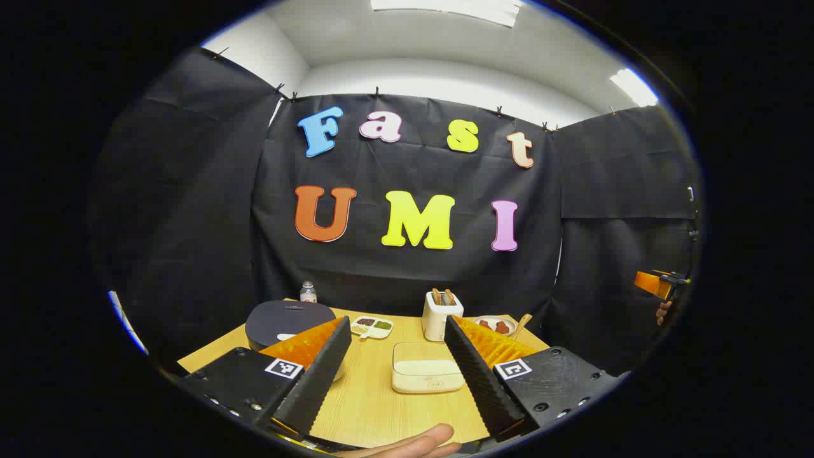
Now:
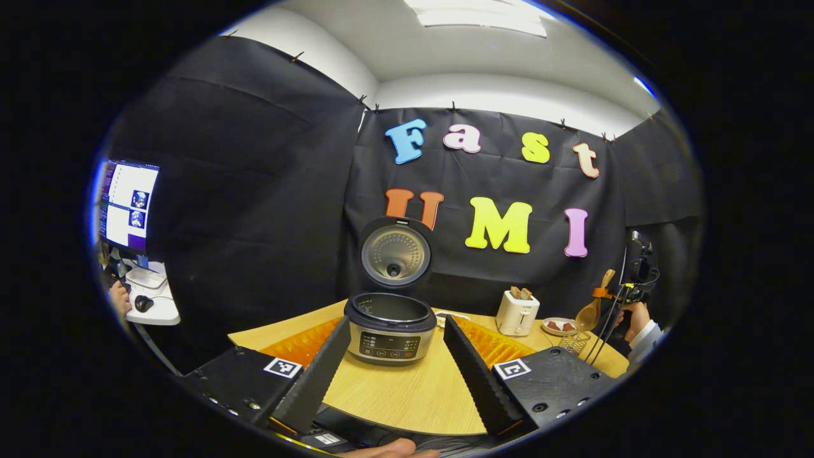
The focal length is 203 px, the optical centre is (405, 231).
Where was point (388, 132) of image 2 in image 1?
[300, 122]
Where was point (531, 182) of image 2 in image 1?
[454, 172]
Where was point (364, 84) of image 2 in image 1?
[289, 71]
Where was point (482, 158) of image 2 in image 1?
[401, 148]
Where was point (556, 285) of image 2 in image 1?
[483, 282]
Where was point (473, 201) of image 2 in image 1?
[389, 195]
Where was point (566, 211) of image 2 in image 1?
[493, 203]
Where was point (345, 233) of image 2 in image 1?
[257, 238]
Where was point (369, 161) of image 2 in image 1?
[279, 157]
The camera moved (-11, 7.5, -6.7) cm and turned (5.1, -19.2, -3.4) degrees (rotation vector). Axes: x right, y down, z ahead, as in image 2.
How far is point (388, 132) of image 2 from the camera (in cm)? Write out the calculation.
Same point in image 1: (300, 122)
Lens distortion: too large to triangulate
Depth ≈ 120.3 cm
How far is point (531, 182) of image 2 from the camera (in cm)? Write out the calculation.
Same point in image 1: (454, 172)
Lens distortion: too large to triangulate
Depth ≈ 90.0 cm
